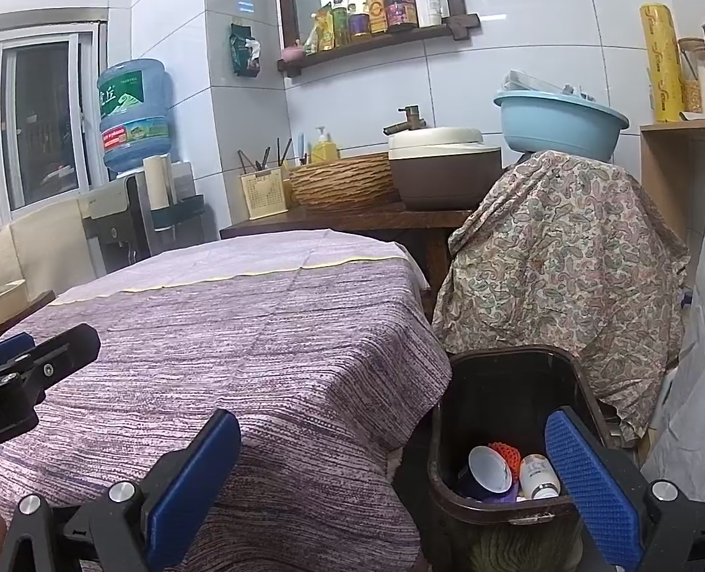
<question>Measure the straight-line distance from the light blue basin at (559, 122) to the flowery cloth at (559, 268). No need to be exact.</question>
<answer>Roughly 33cm.</answer>
<question>How far does the white cup at (538, 475) sit from the blue cup at (488, 469)? No need to be exact.</question>
<answer>That's roughly 9cm.</answer>
<question>Depth check: is the flowery cloth at (559, 268) in front of the blue cup at (488, 469) from the camera's point of view?</question>
<answer>nope</answer>
<question>Where along the depth axis is the white cup at (538, 475), counting from the camera? No need to be exact.</question>
<answer>Maybe 52cm.</answer>
<question>Find the difference in distance from the camera, the spot at pixel (161, 259) versus the light blue basin at (559, 122). No need to be exact.</question>
<answer>About 12cm further away.</answer>
<question>Quick one: depth of the spot at pixel (392, 86)? No need to be exact.</question>
<answer>It's 121cm away.</answer>
<question>Let me know the depth of the spot at pixel (360, 131). No need to be exact.</question>
<answer>Somewhere near 132cm.</answer>
<question>I'm wondering how far the spot at pixel (673, 330) is from the spot at pixel (378, 566). No need to be exact.</question>
<answer>About 81cm, straight-line.</answer>
